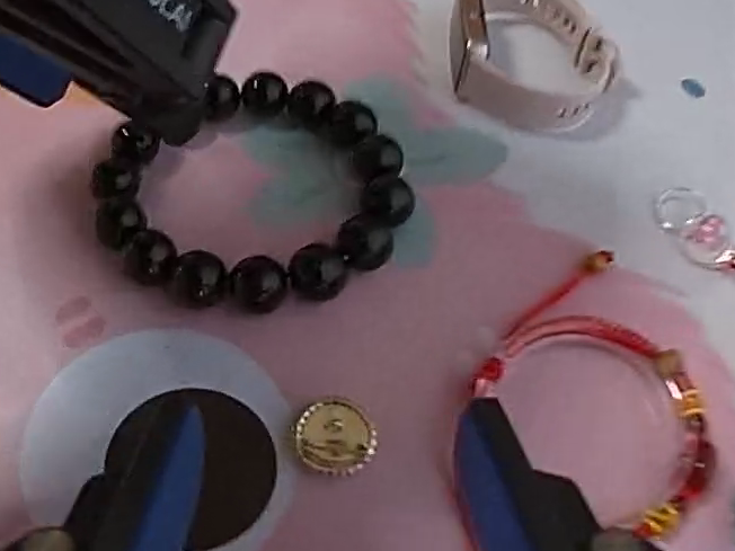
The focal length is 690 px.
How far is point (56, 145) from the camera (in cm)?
21.6
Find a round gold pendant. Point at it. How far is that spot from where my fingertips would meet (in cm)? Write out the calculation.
Where the fingertips would meet: pixel (334, 425), depth ≈ 12.9 cm
Round gold pendant: pixel (335, 437), depth ≈ 15.8 cm
Ahead = object depth - fingertip depth = 15.8 - 12.9 = 2.9 cm
Right of the fingertips ≈ 0.0 cm
Down from the fingertips ≈ 1.1 cm
Straight-line distance = √(ahead² + right² + down²) = √(2.9² + 0.0² + 1.1²) = 3.1 cm
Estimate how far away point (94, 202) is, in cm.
20.2
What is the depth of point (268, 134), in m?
0.218
